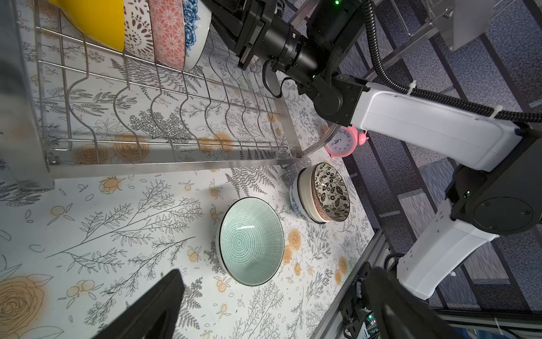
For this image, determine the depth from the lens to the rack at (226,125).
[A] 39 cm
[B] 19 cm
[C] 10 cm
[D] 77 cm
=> [A]
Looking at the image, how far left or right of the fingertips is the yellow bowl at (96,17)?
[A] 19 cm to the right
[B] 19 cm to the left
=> [B]
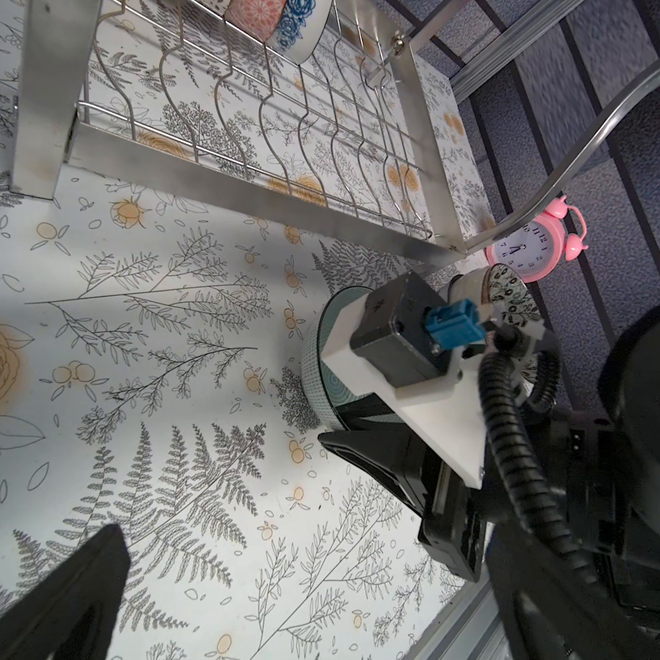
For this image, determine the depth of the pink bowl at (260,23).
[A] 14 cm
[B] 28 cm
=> [B]
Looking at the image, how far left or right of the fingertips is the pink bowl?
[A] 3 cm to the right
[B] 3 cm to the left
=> [B]
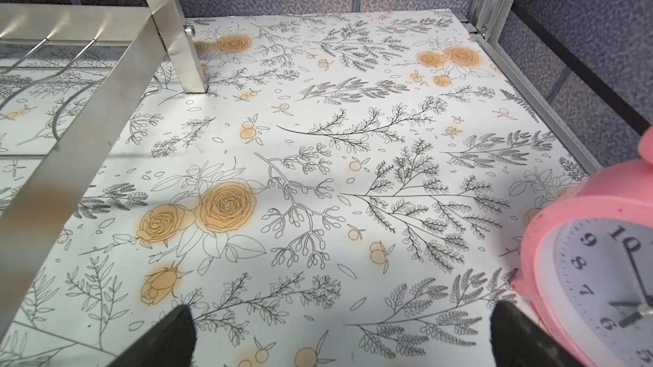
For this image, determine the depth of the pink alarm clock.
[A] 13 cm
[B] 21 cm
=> [A]
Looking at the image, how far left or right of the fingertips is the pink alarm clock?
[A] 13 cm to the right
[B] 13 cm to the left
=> [A]
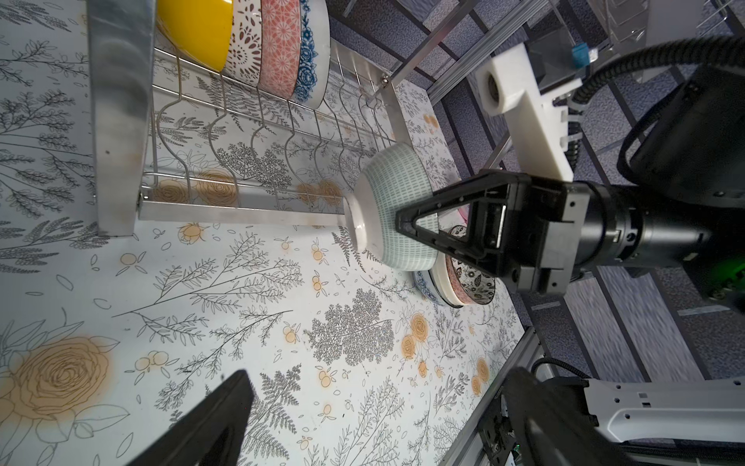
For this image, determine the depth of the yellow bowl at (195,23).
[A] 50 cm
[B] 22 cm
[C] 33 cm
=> [B]
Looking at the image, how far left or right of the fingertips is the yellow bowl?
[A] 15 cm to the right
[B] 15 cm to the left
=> [B]
